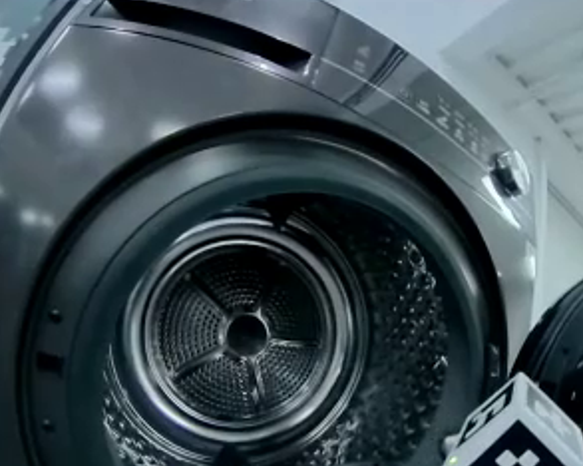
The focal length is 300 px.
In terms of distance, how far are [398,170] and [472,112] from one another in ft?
0.53

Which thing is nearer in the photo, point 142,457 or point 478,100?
point 142,457

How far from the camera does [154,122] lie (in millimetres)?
211

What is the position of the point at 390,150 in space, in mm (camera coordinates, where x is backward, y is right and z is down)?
(-269, 87, -78)

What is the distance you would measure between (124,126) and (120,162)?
0.085 ft

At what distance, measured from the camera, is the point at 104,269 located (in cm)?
19.4

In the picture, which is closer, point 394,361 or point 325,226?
point 394,361

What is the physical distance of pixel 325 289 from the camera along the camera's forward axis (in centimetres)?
73.2

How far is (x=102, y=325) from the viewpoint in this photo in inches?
7.44

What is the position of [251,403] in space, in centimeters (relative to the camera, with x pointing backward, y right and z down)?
(-62.3, -10.7, 37.8)

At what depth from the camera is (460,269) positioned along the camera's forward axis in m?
0.29

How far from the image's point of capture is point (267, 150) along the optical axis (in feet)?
0.80

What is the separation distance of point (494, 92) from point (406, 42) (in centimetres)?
79.2

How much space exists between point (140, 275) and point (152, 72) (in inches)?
5.65

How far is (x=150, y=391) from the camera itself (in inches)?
21.86

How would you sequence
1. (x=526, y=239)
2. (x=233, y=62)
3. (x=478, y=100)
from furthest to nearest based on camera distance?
(x=478, y=100) > (x=526, y=239) > (x=233, y=62)

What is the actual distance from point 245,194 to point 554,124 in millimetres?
2889

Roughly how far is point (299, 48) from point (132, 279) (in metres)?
0.23

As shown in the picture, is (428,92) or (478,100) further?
(478,100)

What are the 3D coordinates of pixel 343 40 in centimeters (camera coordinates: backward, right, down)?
(-27.9, 4.0, -18.6)

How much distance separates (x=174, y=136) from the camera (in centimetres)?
21.4

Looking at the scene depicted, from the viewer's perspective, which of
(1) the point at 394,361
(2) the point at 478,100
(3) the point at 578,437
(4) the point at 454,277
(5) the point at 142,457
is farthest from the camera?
(2) the point at 478,100

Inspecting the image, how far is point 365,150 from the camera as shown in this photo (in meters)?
0.27
